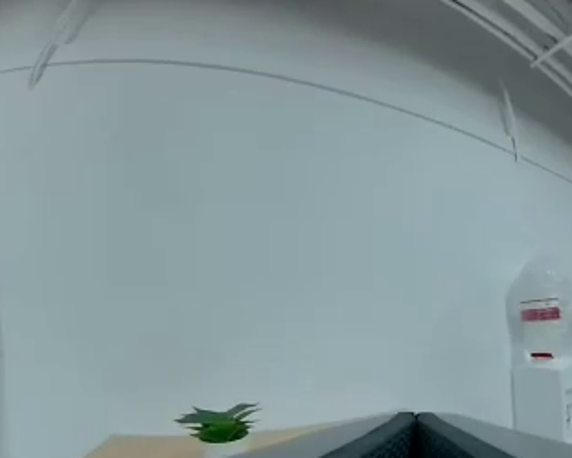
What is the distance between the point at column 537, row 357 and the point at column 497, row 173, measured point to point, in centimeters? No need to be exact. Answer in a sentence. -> A straight line from the point at column 537, row 357 to the point at column 497, row 173 would be 105 centimeters long.
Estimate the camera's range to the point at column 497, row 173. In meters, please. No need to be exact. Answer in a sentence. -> Measured from the camera, the point at column 497, row 173 is 1.27 meters away.
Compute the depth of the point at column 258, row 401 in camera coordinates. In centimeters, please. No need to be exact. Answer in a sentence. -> In this image, the depth of the point at column 258, row 401 is roughly 81 centimeters.
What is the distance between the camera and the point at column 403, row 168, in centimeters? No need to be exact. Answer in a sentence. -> The distance from the camera to the point at column 403, row 168 is 117 centimeters.
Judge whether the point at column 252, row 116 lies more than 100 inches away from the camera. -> no
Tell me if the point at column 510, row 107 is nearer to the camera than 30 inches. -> no
